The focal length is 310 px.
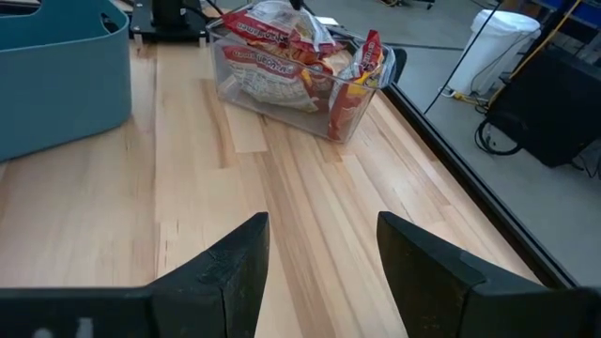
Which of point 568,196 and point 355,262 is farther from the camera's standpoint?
point 568,196

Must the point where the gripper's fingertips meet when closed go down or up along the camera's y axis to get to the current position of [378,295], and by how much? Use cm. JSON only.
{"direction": "down", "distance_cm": 9.9}

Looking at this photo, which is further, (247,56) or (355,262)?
(247,56)

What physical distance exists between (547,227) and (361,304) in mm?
1793

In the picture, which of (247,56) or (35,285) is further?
(247,56)

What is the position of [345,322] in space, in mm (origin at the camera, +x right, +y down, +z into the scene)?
(40, 131, 262)

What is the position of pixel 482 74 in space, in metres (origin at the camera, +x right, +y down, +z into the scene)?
(1.432, -0.753, 2.366)

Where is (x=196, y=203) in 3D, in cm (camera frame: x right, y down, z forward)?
(-10.7, 3.4, 31.9)

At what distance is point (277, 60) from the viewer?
0.373 metres

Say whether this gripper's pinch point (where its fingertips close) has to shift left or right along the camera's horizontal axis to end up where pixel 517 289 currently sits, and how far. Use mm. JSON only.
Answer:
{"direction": "right", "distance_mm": 30}

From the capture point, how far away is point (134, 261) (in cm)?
26.4

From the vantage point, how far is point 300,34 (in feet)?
1.256

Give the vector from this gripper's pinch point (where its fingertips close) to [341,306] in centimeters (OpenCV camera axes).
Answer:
(2.7, 10.2, 16.2)

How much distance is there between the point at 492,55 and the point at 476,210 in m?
2.340

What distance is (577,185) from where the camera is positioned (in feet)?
6.181

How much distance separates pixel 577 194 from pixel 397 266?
2380 millimetres

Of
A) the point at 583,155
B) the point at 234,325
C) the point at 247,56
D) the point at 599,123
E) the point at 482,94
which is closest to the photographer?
the point at 234,325

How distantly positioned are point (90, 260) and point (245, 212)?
14.1cm

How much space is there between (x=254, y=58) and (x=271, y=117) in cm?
9.1

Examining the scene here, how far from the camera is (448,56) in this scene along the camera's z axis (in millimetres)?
2984

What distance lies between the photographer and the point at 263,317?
0.252 metres

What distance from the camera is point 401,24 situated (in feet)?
10.938

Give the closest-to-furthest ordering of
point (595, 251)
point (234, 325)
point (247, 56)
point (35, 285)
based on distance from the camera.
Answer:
point (234, 325) < point (35, 285) < point (247, 56) < point (595, 251)

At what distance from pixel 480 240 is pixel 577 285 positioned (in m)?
0.096

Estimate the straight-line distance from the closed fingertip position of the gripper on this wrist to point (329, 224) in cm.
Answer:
22.9

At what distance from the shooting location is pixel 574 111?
1765 millimetres

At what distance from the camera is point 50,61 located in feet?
0.881
